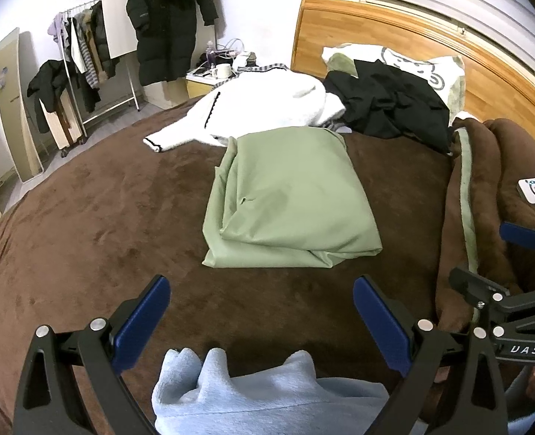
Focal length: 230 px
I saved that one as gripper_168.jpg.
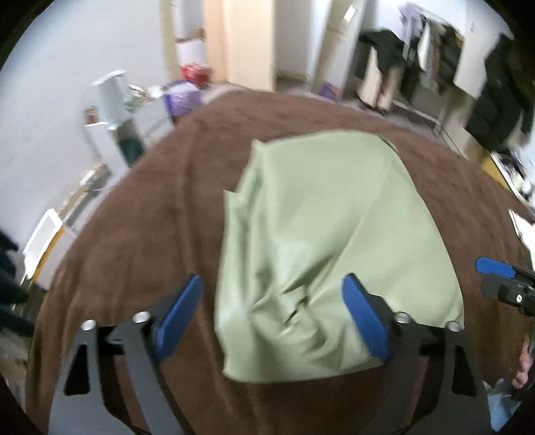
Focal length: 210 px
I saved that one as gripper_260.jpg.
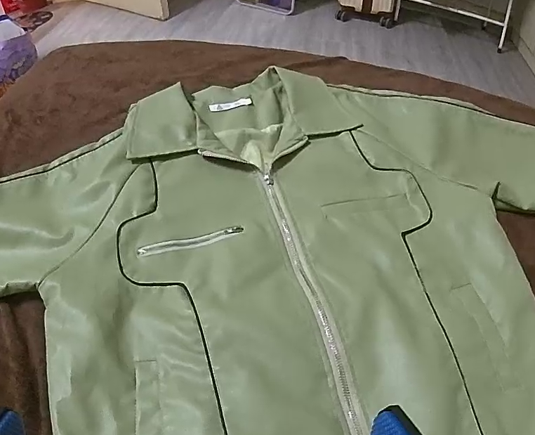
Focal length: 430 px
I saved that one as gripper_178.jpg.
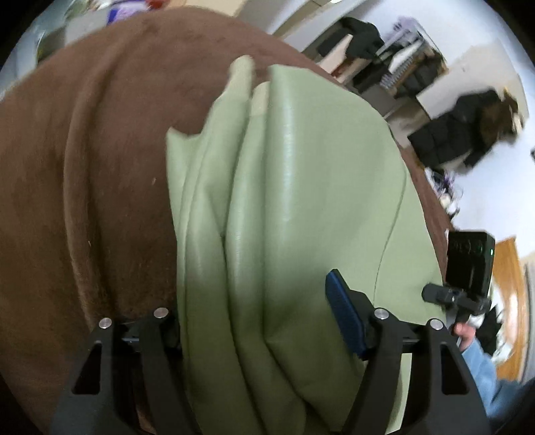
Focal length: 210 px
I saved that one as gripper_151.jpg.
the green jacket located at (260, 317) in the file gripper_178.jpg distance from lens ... 40.6 centimetres
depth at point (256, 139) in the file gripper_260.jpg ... 36.9 centimetres
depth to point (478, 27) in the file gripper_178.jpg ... 204.3 centimetres
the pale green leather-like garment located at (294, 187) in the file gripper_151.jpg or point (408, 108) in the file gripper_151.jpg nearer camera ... the pale green leather-like garment located at (294, 187) in the file gripper_151.jpg
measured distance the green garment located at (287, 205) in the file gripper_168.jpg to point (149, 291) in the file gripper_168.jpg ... 31.1 centimetres
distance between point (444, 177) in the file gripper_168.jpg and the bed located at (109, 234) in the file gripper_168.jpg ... 87.4 centimetres
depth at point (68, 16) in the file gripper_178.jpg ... 205.4 centimetres
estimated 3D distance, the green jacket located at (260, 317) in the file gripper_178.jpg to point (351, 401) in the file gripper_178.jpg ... 11.8 centimetres
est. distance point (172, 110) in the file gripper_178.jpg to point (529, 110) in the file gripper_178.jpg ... 63.4 centimetres
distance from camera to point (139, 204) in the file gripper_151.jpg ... 8.9 centimetres
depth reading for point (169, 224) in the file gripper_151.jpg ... 9.5 centimetres
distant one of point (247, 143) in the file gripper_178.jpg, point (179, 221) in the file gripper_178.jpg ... point (247, 143) in the file gripper_178.jpg
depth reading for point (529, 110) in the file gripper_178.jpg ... 69.0 centimetres
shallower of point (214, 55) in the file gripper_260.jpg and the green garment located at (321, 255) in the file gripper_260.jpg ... the green garment located at (321, 255) in the file gripper_260.jpg
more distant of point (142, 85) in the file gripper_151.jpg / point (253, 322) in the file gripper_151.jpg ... point (142, 85) in the file gripper_151.jpg
